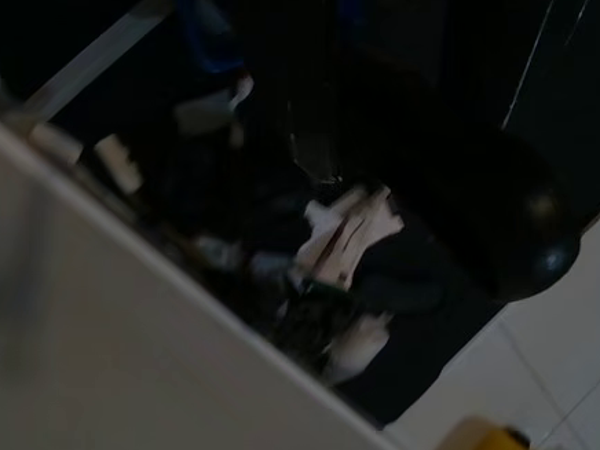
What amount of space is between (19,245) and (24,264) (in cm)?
2.6

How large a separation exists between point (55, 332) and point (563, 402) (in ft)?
3.84

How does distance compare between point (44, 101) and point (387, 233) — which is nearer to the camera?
point (44, 101)

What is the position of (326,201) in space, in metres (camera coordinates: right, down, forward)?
(0.037, -0.033, 0.773)

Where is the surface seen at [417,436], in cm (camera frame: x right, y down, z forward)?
(22.1, 40.2, 100.3)

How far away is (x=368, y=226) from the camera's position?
77.8 centimetres

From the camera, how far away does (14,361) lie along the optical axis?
0.26 metres

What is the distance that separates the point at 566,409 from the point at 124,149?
42.99 inches

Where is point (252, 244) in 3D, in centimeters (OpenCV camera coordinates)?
(-6.2, 2.6, 71.3)

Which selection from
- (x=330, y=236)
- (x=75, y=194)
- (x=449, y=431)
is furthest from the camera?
(x=449, y=431)

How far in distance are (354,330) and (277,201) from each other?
28.5 centimetres

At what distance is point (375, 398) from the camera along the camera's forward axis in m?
0.92

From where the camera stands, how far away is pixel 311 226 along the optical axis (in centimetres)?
72.1

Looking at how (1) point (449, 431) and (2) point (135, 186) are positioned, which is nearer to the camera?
(2) point (135, 186)

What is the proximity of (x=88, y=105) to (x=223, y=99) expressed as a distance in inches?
5.95

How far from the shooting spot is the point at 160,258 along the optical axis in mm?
627

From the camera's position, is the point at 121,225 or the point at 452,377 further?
the point at 452,377

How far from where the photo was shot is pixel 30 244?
380 millimetres

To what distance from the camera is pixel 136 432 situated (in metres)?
0.29

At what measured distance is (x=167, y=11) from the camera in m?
0.62

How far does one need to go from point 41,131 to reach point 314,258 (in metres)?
0.37

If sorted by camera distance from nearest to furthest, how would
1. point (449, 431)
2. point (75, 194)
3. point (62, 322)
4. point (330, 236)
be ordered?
point (62, 322)
point (75, 194)
point (330, 236)
point (449, 431)

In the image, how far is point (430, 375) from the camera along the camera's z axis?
960mm
